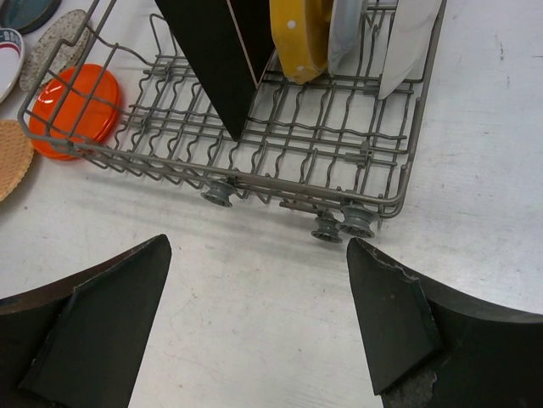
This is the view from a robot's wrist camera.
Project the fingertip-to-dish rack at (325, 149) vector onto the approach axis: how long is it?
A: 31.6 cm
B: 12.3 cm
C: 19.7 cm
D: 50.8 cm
C
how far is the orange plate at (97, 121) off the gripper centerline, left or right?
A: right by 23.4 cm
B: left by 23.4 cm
B
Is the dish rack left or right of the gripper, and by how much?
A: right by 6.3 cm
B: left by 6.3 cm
A
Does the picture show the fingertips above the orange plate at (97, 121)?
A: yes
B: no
B
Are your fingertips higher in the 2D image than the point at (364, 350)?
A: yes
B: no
A
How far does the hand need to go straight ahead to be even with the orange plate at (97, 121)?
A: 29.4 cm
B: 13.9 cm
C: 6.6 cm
A
